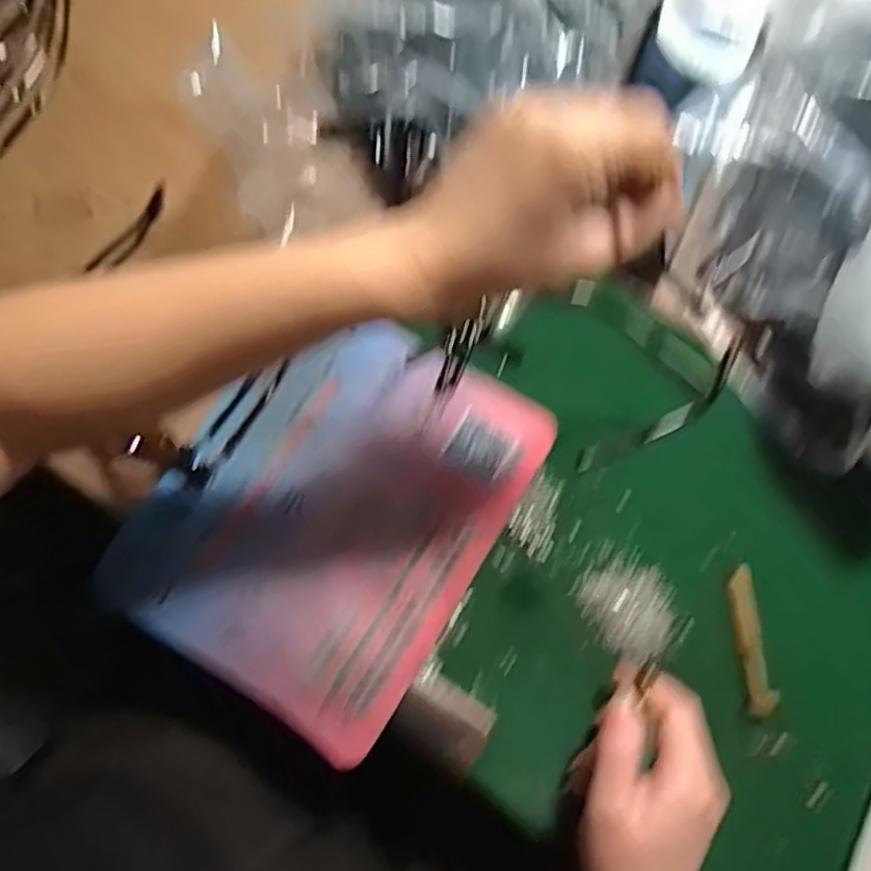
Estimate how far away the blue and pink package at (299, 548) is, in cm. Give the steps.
Edge pixels: (437, 352), (218, 678)
Real size ≈ 24.2 cm
Apparent size = √((437 - 218)² + (678 - 352)²) = 393 px
Focal length ≈ 660 px
Distance = focal length × real size / apparent size = 660 × 24.2 / 393 = 40.6 cm
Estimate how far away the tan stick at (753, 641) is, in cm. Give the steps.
Edge pixels: (736, 569), (766, 718)
Real size ≈ 8.8 cm
Apparent size = √((766 - 736)² + (718 - 569)²) = 152 px
Distance = focal length × real size / apparent size = 660 × 8.8 / 152 = 38.2 cm
